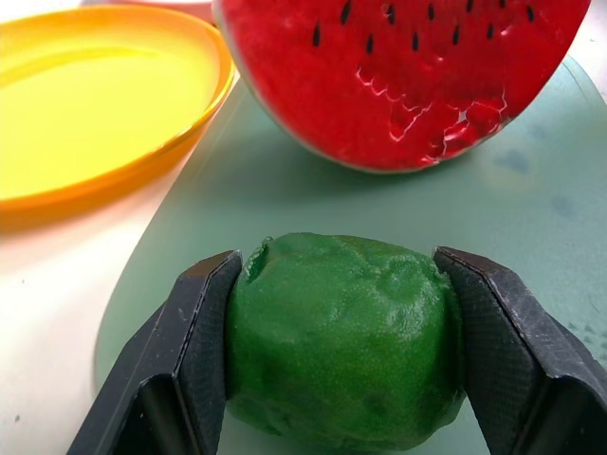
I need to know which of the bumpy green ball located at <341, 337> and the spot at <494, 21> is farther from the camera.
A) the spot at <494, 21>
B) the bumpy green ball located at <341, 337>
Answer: A
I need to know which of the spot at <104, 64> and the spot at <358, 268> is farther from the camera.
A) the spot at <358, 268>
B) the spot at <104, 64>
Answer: B
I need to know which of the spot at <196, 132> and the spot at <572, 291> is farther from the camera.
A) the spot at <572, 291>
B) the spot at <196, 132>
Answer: B
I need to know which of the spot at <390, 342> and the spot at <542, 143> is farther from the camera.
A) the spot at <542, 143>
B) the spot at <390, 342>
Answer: A
